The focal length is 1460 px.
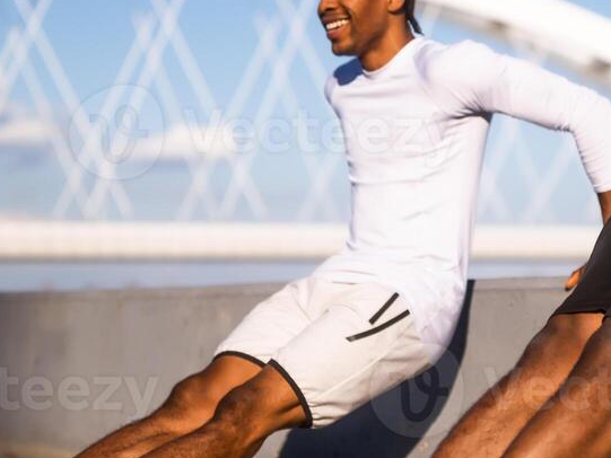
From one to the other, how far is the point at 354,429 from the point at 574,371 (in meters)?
2.96

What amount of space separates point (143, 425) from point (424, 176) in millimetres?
1093

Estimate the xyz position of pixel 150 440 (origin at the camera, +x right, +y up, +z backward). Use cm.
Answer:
(-43, -60, -424)

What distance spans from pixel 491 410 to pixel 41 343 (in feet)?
16.8

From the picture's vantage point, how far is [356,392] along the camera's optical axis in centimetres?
419

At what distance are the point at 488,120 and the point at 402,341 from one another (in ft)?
2.50

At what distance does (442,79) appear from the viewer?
4.41 meters

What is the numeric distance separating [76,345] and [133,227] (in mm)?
34643

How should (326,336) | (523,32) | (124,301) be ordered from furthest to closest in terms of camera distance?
(523,32)
(124,301)
(326,336)

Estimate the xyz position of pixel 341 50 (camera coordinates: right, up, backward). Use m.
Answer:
(0.11, 0.57, -4.61)

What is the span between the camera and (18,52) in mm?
44562

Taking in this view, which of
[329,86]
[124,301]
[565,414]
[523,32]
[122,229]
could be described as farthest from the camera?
[122,229]

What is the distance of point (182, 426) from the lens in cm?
430

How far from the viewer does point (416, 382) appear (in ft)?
18.2

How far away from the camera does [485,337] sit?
5321mm

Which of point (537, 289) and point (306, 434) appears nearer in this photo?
point (537, 289)

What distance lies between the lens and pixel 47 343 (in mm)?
7918

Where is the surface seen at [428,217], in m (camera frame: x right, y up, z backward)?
(0.37, 0.04, -4.40)

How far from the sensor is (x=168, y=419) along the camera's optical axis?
4316 millimetres

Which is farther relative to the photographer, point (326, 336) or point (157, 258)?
point (157, 258)

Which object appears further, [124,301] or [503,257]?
[503,257]

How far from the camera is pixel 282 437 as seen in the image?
6.24 meters

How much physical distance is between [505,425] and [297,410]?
1.08 m
